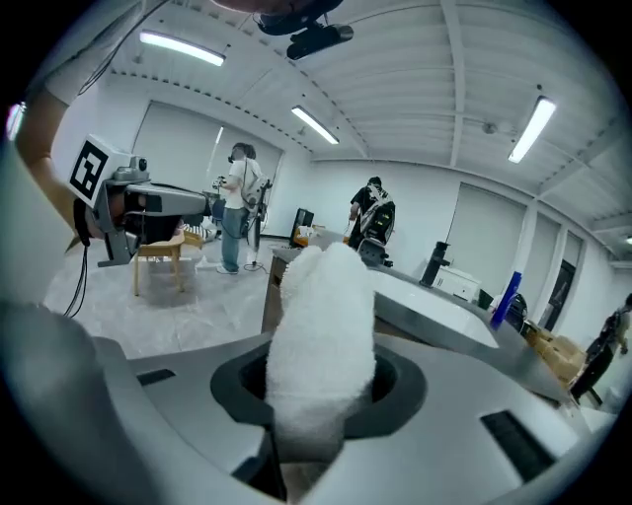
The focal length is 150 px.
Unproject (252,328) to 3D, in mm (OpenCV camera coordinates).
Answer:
(-527, 614, 1073)

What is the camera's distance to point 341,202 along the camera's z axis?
13.410 ft

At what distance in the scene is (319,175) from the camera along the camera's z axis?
14.925 ft

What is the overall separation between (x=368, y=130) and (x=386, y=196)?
2.30m

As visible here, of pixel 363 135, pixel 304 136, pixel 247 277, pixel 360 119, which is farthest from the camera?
pixel 304 136

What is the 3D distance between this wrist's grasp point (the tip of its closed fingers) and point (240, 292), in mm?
1673

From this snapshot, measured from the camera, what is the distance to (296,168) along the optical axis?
4417 millimetres

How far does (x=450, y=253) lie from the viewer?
8.282 feet

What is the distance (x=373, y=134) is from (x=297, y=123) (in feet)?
6.05

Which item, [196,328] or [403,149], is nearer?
[196,328]

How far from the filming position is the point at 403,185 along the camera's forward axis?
3045 millimetres

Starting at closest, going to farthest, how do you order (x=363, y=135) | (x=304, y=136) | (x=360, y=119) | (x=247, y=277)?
(x=247, y=277) < (x=360, y=119) < (x=363, y=135) < (x=304, y=136)

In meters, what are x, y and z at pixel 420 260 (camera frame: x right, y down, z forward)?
(2.217, 0.173, 2.871)

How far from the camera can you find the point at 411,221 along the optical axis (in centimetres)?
297.3

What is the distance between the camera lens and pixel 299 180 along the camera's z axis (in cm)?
465.8

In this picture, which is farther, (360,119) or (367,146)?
(367,146)

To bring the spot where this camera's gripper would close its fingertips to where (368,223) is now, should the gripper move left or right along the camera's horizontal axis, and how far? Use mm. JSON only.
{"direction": "right", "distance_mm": 518}

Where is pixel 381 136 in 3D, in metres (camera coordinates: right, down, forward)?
(1.381, -2.523, 2.608)

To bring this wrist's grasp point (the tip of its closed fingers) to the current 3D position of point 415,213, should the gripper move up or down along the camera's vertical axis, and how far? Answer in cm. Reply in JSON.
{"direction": "up", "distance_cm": 92.8}

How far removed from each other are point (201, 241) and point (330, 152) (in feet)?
14.14

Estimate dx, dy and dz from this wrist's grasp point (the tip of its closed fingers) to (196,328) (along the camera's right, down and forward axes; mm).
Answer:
(-883, 504, 736)

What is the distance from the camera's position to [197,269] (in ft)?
5.29

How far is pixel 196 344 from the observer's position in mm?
728

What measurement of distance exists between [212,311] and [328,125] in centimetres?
392.2

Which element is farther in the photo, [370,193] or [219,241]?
[219,241]

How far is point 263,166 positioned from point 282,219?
5.855 ft

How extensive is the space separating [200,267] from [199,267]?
14mm
